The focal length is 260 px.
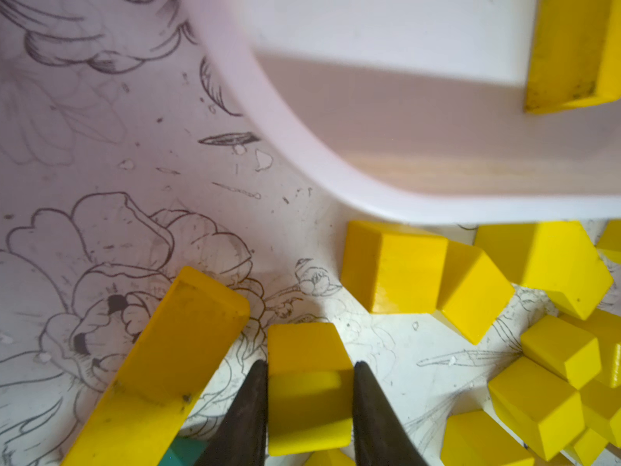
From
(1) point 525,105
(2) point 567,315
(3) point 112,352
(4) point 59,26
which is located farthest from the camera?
(2) point 567,315

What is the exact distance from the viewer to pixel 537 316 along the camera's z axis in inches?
6.52

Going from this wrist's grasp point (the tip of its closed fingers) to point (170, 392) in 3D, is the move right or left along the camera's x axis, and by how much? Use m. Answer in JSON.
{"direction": "left", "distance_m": 0.051}

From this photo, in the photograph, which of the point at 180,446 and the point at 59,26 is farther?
the point at 180,446

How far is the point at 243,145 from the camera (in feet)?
0.34

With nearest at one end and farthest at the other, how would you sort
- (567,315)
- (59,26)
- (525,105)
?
1. (59,26)
2. (525,105)
3. (567,315)

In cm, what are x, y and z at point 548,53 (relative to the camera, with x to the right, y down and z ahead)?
(10.9, -7.7, 11.8)

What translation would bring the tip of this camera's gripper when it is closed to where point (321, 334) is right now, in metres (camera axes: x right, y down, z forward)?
(0.004, -0.009, 0.016)

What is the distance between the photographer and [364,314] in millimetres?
131

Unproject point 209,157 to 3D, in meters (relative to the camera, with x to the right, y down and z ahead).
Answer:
(-0.039, -0.027, 0.100)

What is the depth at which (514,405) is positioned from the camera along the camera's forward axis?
5.78 inches

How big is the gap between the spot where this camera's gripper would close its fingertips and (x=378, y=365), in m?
0.06

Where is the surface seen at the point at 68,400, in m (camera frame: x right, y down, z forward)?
(-0.093, 0.060, 0.102)

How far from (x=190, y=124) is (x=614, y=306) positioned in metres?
0.29

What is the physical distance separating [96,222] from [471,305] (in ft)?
0.48

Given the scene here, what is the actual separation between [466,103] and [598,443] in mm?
238

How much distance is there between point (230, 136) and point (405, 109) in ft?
0.25

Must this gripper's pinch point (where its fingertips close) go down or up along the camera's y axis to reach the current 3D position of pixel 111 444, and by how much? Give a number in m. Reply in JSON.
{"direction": "down", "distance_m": 0.021}

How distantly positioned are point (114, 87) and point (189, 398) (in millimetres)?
106

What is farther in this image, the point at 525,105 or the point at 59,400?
the point at 525,105

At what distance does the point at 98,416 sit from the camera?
91 mm

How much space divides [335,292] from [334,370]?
0.04 meters

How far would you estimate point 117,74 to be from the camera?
0.288 feet

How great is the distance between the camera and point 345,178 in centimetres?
4.5

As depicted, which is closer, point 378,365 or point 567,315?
point 378,365

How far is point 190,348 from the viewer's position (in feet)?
0.31

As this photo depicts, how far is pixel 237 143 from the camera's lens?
0.332 ft
